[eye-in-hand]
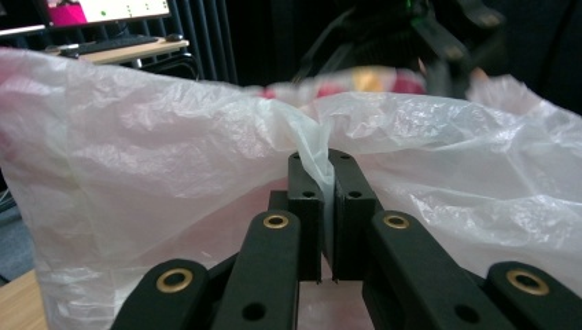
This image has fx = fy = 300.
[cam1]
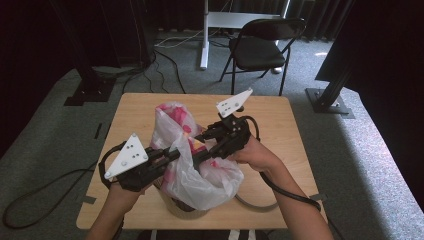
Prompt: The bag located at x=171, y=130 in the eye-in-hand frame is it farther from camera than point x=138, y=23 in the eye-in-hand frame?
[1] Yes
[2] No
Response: [2]

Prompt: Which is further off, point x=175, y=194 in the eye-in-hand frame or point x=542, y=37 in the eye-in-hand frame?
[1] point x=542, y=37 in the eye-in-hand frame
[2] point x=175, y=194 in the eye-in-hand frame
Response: [1]

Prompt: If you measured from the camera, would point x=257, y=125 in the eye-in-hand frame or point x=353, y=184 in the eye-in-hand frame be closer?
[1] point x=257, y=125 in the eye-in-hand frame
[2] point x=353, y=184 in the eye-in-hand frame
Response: [2]

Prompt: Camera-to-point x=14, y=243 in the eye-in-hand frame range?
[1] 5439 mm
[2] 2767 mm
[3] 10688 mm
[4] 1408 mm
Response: [4]

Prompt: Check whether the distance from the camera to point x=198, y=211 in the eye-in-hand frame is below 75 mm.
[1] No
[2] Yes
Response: [1]

